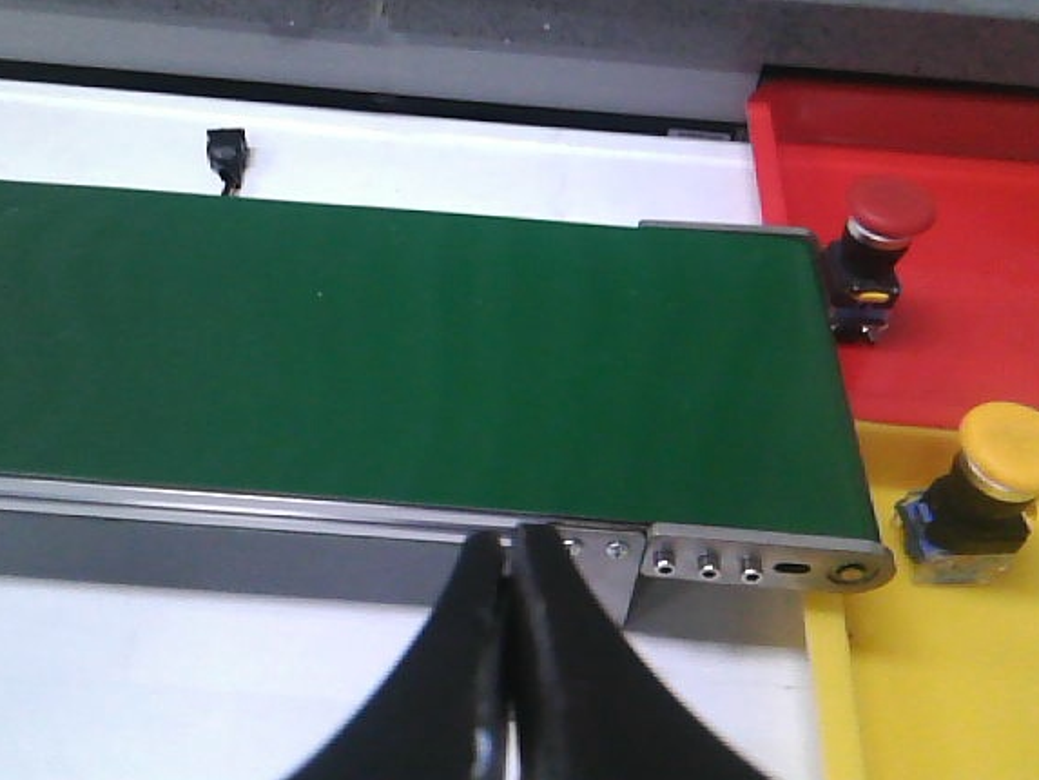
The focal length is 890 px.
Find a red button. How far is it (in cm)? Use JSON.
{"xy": [893, 207], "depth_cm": 39.1}
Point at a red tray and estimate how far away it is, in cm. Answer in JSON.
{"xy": [992, 316], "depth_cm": 45.6}
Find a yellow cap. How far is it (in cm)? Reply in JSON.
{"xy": [1012, 443], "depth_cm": 31.0}
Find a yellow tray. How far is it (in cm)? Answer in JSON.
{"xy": [952, 688], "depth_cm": 32.8}
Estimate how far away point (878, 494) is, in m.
0.382
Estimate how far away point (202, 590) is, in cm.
34.8
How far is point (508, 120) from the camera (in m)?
0.563
